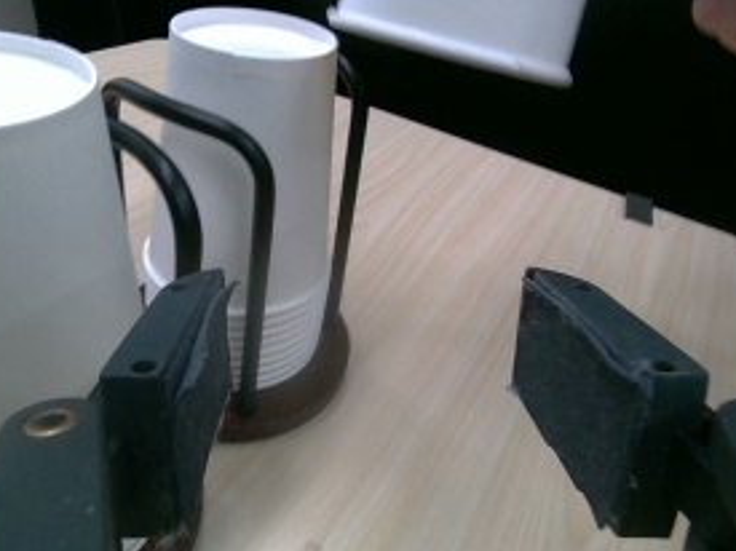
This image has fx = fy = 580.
1. Point x=651, y=453 or point x=691, y=191, which one's closer?
point x=651, y=453
2. Please determine how far apart point x=445, y=349 and point x=566, y=322 are. [cm] Just the number.
21.1
3. Please report the distance between the lens and point x=643, y=469. [cm] Just the number.
7.4
4. distance camera point x=445, y=349
[cm] Just the number.
29.6
5. Find the depth of point x=566, y=322. [cm] Just the number.
8.8
6. How far does the camera sit from point x=488, y=520? [cm] Just the number.
22.4
7. Let me know the depth of point x=426, y=314. [cm] Just the number.
31.6
